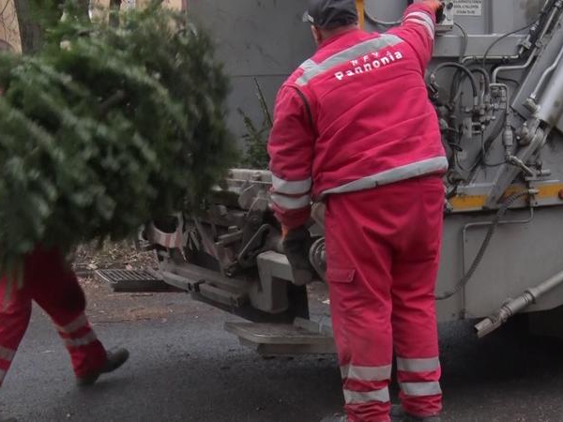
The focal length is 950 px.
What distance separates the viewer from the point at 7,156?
3.35 m

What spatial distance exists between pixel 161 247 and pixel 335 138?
2043mm

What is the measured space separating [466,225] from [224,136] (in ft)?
3.98

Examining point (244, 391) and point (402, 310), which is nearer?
point (402, 310)

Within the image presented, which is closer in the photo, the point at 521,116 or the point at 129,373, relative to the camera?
the point at 521,116

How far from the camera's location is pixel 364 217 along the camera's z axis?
3.62m

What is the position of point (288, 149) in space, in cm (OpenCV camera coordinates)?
(3, -24, 368)

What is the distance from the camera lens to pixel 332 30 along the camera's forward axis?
3.77m

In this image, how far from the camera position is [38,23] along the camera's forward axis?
381 cm

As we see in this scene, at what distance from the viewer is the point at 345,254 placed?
11.9 ft

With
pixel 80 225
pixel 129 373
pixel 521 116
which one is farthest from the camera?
pixel 129 373

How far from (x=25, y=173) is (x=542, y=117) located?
2386 millimetres

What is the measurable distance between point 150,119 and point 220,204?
44.9 inches

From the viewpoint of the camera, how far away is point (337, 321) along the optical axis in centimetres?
373

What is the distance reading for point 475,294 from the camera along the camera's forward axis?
445 cm

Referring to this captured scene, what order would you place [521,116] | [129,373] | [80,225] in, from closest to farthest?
1. [80,225]
2. [521,116]
3. [129,373]

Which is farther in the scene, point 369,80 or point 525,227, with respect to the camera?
point 525,227

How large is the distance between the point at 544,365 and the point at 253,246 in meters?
2.06

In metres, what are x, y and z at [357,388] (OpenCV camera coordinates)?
(0.30, 0.69, 3.66)

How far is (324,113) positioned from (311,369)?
7.32 ft

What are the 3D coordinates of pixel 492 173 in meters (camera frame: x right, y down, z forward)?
(0.98, -0.17, 4.40)

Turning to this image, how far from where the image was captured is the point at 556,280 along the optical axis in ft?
15.1

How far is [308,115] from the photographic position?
11.9 ft
